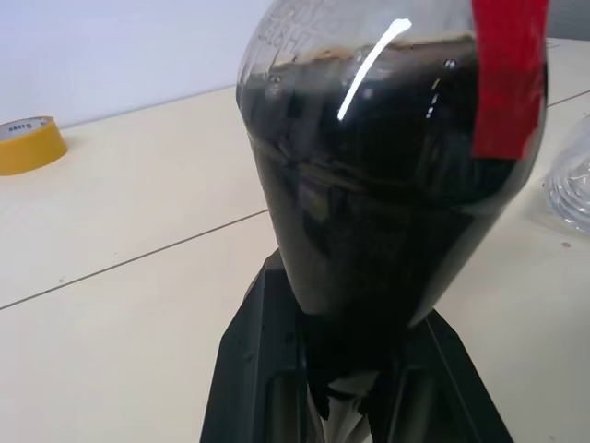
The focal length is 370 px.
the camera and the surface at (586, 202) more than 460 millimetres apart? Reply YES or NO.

NO

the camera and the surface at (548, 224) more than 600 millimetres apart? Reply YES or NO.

NO

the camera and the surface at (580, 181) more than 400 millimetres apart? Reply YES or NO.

NO

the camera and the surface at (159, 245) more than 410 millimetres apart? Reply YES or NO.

NO

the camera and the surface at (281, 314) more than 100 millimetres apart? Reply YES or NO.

NO

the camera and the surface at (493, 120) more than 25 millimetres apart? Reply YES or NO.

YES

